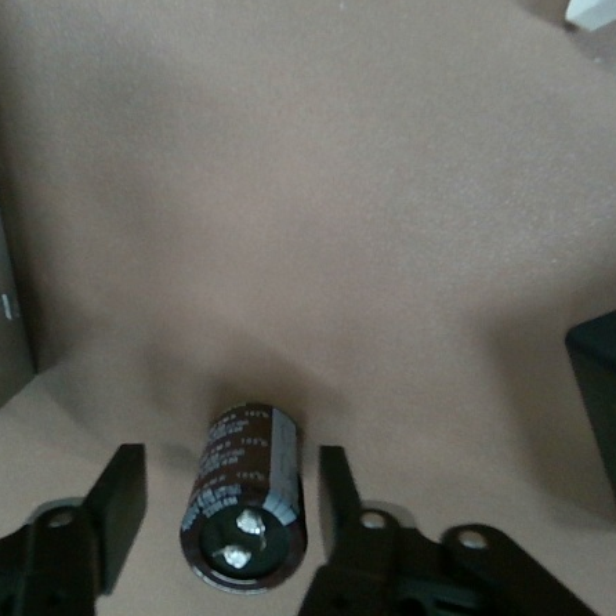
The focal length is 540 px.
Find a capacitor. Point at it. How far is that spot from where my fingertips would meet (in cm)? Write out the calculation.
Where the fingertips would meet: at (230, 492), depth: about 16.4 cm
Capacitor: at (247, 499), depth: about 11.6 cm
Forward = object depth - fingertip depth = 11.6 - 16.4 = -4.8 cm
Right of the fingertips: about 0.7 cm
Down from the fingertips: about -1.7 cm
Distance = sqrt(forward^2 + right^2 + down^2) = sqrt((-4.8)^2 + 0.7^2 + (-1.7)^2) = 5.1 cm
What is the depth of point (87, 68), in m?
0.141
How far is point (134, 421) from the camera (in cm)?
16.4
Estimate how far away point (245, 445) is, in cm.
13.4
